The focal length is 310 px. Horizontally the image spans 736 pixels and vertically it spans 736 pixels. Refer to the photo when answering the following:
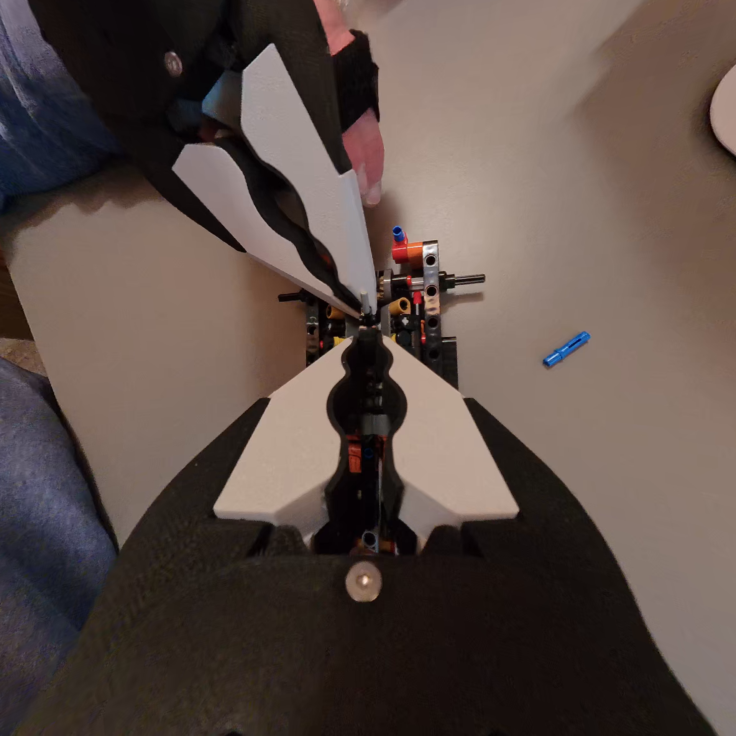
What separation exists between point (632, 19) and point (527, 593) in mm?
272

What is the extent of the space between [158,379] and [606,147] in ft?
1.030

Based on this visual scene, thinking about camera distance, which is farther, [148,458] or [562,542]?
[148,458]

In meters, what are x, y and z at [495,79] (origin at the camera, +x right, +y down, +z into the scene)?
(0.074, -0.168, 0.179)

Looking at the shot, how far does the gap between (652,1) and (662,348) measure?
18.1 centimetres

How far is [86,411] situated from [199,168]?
0.742 feet

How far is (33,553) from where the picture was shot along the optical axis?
0.194 metres

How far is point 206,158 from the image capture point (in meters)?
0.121

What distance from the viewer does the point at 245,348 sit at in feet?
0.694

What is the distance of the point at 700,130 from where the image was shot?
0.152 m

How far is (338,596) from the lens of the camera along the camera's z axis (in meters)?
0.048

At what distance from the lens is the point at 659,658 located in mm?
45

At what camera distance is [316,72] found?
99mm

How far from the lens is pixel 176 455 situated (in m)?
0.220

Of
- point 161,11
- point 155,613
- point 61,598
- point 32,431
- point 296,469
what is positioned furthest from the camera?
point 32,431

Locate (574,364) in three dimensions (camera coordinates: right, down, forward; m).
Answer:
(0.107, -0.002, 0.160)

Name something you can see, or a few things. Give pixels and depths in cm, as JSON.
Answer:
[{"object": "short light-grey axle pin", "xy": [364, 299], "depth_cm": 14.8}, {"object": "loose blue connector pin", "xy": [566, 349], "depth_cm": 15.7}]

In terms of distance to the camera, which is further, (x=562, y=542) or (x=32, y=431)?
(x=32, y=431)
